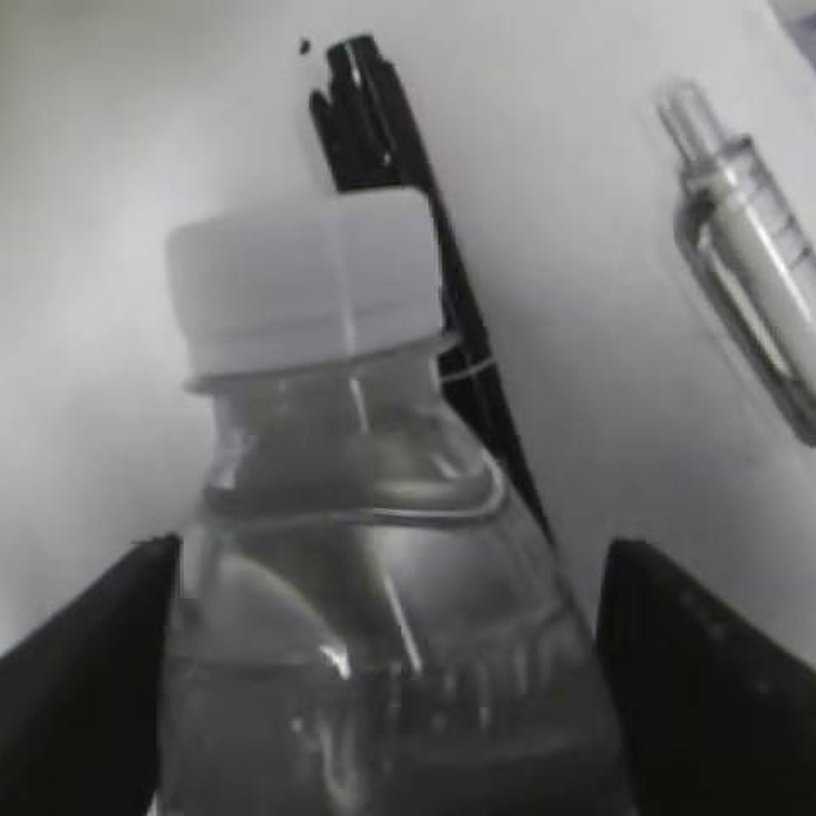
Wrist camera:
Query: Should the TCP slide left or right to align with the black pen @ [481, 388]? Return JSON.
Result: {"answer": "right"}
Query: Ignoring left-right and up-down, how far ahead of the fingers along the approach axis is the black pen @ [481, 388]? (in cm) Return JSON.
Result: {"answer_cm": 2.1}
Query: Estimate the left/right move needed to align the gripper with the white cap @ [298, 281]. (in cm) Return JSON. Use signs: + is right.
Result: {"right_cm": -1.2}
